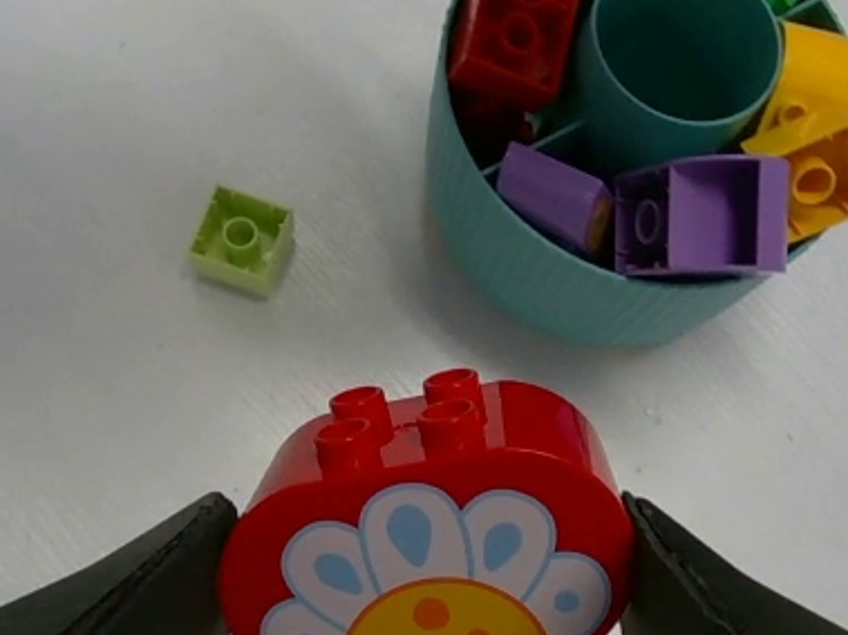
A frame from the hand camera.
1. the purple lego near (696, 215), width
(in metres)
~0.03 m
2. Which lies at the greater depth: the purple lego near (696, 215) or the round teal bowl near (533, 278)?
the round teal bowl
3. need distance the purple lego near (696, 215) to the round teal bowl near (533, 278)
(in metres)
~0.07 m
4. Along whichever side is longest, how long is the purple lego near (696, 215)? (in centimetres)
~5 cm
